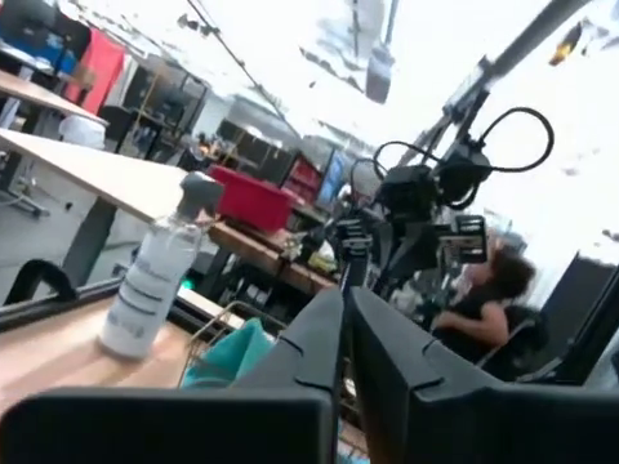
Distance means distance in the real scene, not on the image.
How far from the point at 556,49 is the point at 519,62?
3.952ft

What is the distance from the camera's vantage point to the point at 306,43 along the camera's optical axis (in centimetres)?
525.8

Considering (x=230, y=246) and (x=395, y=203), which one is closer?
(x=395, y=203)

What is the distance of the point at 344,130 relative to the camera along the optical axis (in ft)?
17.459

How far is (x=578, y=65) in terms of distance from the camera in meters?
3.550

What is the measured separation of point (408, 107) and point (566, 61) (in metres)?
1.941

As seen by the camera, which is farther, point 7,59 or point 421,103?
point 421,103

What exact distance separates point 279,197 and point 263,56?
151.13 inches

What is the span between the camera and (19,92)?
8.677 ft

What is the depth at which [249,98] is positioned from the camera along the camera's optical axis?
5368 mm

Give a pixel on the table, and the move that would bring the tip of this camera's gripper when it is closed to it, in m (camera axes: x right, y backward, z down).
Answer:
(295,268), offset (-0.068, -1.668, 0.136)

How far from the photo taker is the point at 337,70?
5225mm

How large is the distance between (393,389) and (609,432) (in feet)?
0.114

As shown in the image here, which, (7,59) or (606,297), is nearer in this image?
(606,297)

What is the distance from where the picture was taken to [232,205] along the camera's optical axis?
83.10 inches

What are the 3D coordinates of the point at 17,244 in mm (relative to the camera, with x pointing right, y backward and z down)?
(-1903, -2700, 80)

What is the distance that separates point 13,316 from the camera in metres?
0.514

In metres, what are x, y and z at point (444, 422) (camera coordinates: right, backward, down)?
(0.016, -0.049, 0.023)
